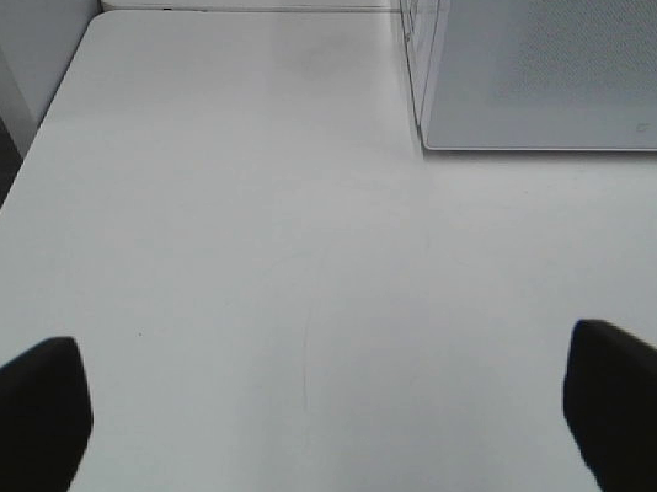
> would 20cm of forward travel leave the gripper short of the microwave near (x=521, y=65)
(Y/N)
Y
> In this wrist-cam shot, is the microwave near (x=521, y=65) right of the fingers? (Y/N)
Y
> Teleop check: in the wrist view, should I jog up or down to line up with the microwave near (x=521, y=65), and how far?
up: 3.9cm
